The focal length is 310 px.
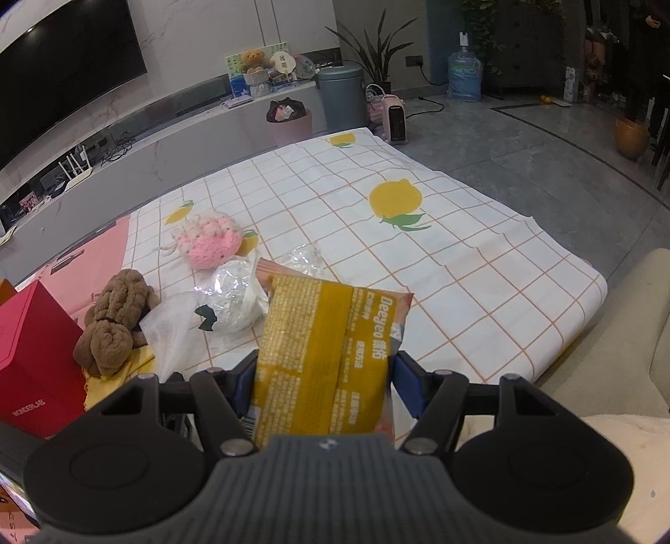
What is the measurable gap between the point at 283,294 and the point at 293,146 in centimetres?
51.9

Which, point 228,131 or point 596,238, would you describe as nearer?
point 596,238

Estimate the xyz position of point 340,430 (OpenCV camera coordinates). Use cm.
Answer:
(0.3, 5.1, 10.1)

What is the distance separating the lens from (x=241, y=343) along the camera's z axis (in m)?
0.27

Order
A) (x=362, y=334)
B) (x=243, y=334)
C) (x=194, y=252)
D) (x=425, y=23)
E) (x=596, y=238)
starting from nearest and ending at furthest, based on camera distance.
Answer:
(x=362, y=334) < (x=243, y=334) < (x=194, y=252) < (x=596, y=238) < (x=425, y=23)

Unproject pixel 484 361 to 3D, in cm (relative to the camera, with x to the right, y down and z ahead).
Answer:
(12.3, 6.2, 22.6)

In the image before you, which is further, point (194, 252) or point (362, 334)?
point (194, 252)

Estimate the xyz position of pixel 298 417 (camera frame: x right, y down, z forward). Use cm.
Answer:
(-1.1, 4.5, 10.0)

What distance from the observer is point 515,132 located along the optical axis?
4.857 feet

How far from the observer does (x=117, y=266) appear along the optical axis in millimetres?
397

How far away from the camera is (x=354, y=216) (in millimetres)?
378

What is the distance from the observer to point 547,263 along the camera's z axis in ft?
0.93

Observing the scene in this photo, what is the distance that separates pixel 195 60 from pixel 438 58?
174.7 centimetres

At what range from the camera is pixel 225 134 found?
57.29 inches

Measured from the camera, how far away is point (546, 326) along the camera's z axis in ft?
0.77

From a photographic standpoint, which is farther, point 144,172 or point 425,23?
point 425,23

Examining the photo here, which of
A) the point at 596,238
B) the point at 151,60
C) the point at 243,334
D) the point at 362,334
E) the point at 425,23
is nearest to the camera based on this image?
the point at 362,334

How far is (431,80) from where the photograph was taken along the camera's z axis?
197.9 centimetres

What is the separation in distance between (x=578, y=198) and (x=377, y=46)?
1.54 metres

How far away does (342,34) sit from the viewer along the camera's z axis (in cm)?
151.1

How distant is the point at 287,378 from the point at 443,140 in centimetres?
165.7

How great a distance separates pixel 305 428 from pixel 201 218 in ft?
1.10

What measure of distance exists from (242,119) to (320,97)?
44.0cm
